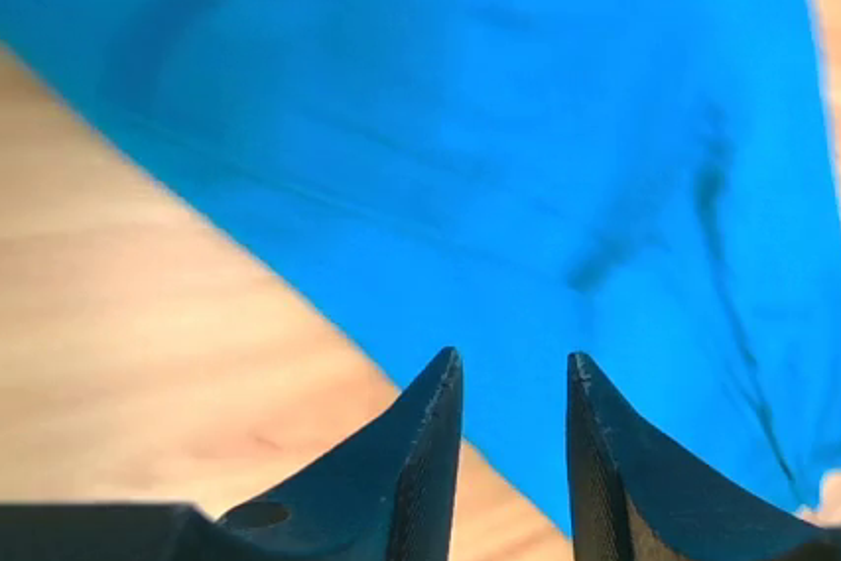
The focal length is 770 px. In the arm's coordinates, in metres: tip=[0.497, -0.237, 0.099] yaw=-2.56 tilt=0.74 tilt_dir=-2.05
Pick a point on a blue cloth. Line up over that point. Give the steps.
Blue cloth: pixel (467, 48)
Going straight down, the gripper lands at: (321, 219)
Gap right in the picture: about 0.046 m
Gap up in the picture: about 0.038 m
Picture right, in the arm's axes = (cos(yaw), sin(yaw)) = (cos(-2.56), sin(-2.56)) = (-0.836, -0.549)
Picture up, in the arm's axes = (-sin(yaw), cos(yaw)) = (0.549, -0.836)
Move = gap right * picture right + gap up * picture up = 0.046 * (-0.836, -0.549) + 0.038 * (0.549, -0.836) = (-0.018, -0.057) m
Goal = tip + move = (0.497, -0.237) + (-0.018, -0.057) = (0.479, -0.294) m
Distance to move = sqrt((-0.018)^2 + (-0.057)^2) = 0.060 m
Lined up already (within 0.02 m)? 0.060 >= 0.02, so no
